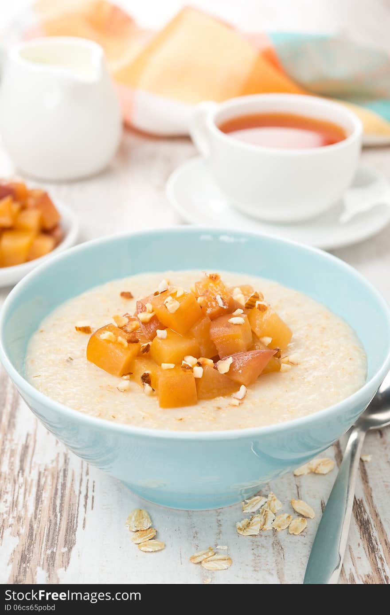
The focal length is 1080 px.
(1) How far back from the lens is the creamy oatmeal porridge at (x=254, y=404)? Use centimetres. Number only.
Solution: 42.5
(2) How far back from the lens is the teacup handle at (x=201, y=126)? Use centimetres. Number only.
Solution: 70.0
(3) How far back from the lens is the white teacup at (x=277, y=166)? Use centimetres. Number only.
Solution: 63.2
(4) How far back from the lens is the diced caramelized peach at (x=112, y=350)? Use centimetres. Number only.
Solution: 43.9
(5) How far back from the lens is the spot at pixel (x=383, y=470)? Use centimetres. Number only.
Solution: 46.9
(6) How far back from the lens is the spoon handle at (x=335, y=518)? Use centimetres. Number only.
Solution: 43.2
